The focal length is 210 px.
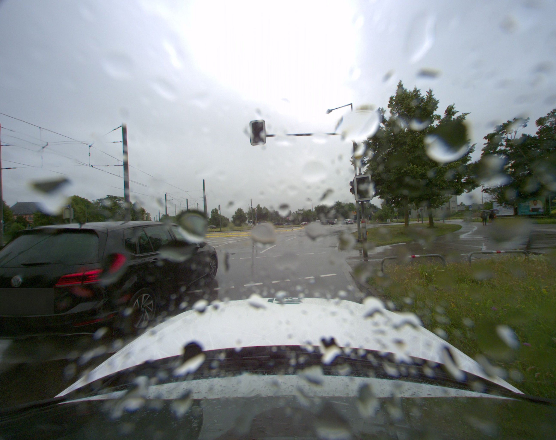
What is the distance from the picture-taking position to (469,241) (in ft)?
35.1

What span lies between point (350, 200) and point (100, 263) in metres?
7.73

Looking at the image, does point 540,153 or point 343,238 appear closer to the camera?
point 343,238

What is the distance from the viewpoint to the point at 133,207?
7170cm

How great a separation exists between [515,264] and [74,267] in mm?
7778

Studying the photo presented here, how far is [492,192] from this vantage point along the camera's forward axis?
35053mm

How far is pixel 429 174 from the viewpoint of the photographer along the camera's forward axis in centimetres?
1392

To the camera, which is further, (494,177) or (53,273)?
(494,177)

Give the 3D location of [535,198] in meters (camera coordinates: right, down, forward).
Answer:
(38.59, -3.07, 31.69)

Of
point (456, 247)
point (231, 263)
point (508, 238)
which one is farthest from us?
point (508, 238)

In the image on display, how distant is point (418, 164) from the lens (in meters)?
15.2

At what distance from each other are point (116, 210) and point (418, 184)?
86755mm

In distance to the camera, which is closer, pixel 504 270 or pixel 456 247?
pixel 504 270

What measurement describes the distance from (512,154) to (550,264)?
47.5 metres

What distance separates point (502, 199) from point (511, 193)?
2.81 m

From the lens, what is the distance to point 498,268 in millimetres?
4533

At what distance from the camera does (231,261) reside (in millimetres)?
7960

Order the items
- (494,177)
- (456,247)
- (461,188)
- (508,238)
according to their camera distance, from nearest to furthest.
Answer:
(456,247)
(508,238)
(461,188)
(494,177)

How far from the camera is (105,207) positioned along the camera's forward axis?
73628 millimetres

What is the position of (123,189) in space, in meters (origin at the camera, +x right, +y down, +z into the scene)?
(-10.71, -1.92, 14.04)

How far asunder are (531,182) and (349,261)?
4350 cm

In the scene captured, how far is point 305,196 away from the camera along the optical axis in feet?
148

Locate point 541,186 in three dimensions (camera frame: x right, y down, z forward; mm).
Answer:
(37240, -4567, 29780)
